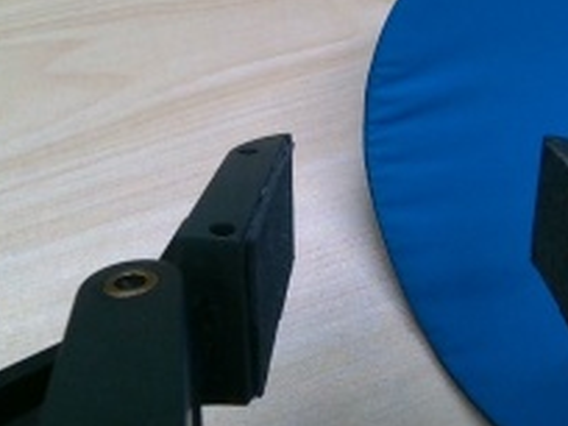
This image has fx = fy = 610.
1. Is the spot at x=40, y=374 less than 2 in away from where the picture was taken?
No.
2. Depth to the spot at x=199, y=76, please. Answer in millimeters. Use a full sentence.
The spot at x=199, y=76 appears at a camera distance of 192 mm.
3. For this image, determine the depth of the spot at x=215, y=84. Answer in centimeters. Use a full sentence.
Along the camera's viewing axis, the spot at x=215, y=84 is 18.9 cm out.
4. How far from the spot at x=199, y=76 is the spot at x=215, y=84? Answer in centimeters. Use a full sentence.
The distance from the spot at x=215, y=84 to the spot at x=199, y=76 is 0.7 cm.
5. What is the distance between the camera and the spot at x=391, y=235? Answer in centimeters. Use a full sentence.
Along the camera's viewing axis, the spot at x=391, y=235 is 14.8 cm out.
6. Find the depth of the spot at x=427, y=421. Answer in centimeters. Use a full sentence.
The depth of the spot at x=427, y=421 is 13.2 cm.
